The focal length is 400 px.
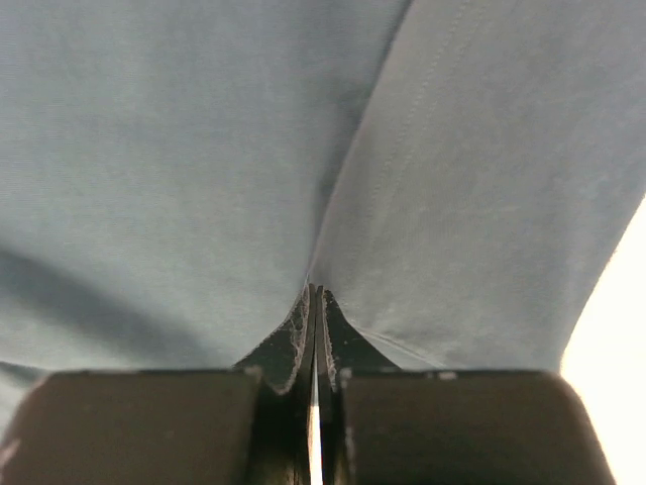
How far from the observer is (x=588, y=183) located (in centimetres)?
14.2

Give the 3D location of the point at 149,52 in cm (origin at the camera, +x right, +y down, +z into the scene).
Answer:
(-5.7, -6.4, 13.0)

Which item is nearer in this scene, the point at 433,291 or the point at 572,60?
the point at 572,60

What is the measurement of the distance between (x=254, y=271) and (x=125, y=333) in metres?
0.07

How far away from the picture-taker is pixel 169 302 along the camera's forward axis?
0.17 m

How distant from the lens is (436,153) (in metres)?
0.14

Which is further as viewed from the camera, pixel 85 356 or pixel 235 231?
pixel 85 356

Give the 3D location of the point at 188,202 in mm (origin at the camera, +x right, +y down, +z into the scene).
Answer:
(-50, -15, 149)

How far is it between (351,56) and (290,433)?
0.385 feet

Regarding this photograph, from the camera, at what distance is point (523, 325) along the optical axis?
16.4 centimetres

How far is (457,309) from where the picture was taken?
6.39 inches

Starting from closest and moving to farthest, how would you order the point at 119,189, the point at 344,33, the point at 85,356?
the point at 344,33 < the point at 119,189 < the point at 85,356

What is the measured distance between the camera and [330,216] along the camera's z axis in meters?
0.15

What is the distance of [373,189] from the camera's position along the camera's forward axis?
145mm

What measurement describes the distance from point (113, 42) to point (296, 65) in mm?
61

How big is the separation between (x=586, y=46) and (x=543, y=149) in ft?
0.11

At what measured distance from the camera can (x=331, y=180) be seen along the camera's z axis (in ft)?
0.47

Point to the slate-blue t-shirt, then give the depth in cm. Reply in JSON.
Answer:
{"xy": [162, 153], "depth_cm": 14.2}
